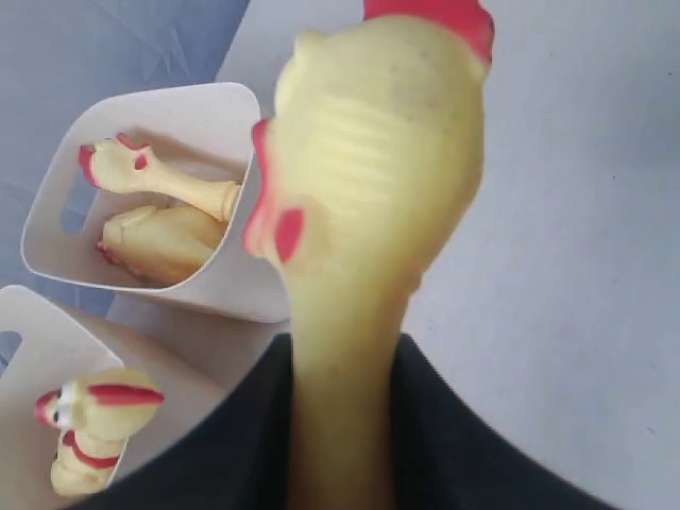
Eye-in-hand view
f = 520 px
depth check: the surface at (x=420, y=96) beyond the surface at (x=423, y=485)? Yep
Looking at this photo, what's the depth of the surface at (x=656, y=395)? ~330 mm
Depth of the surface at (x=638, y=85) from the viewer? ~405 mm
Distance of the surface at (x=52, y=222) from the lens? ~497 mm
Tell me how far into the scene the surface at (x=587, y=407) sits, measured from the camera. ~346 mm
